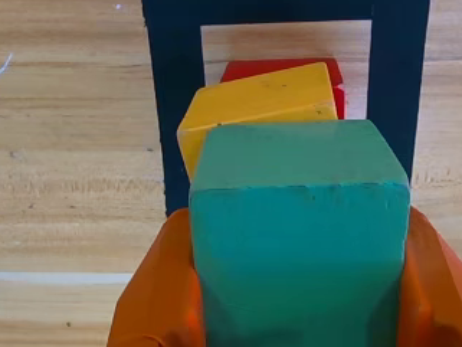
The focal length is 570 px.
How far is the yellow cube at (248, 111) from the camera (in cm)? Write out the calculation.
True size ≈ 4.8 cm
Edges: (179, 140), (330, 78)
Apparent size = √((330 - 179)² + (140 - 78)²) = 163 px
Depth = focal length · true size / apparent size = 570 · 4.8 / 163 = 16.8 cm
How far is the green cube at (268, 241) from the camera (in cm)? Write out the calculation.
True size ≈ 4.2 cm
Edges: (192, 243), (407, 239)
Apparent size = √((407 - 192)² + (243 - 239)²) = 215 px
Depth = focal length · true size / apparent size = 570 · 4.2 / 215 = 11.1 cm
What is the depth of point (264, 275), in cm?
11.3
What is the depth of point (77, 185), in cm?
24.0
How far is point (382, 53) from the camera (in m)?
0.21
